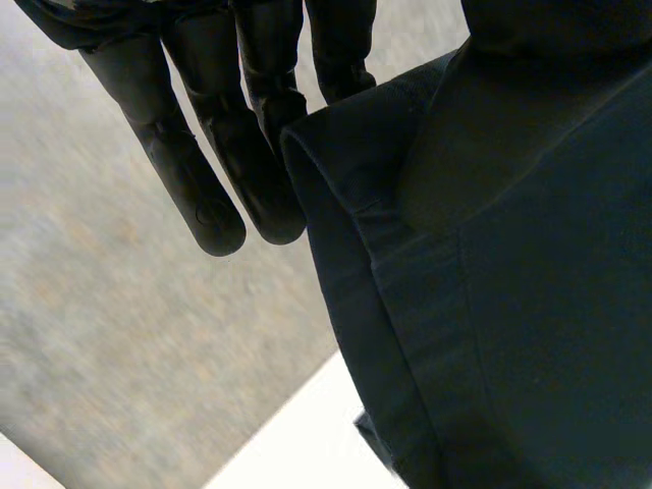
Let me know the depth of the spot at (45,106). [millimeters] around 614 mm
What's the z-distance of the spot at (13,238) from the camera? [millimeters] around 597 mm
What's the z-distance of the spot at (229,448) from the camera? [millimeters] around 687 mm
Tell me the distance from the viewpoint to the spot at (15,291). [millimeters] around 596 mm
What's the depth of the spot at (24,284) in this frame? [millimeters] around 600 mm
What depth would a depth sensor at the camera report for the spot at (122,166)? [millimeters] around 647 mm
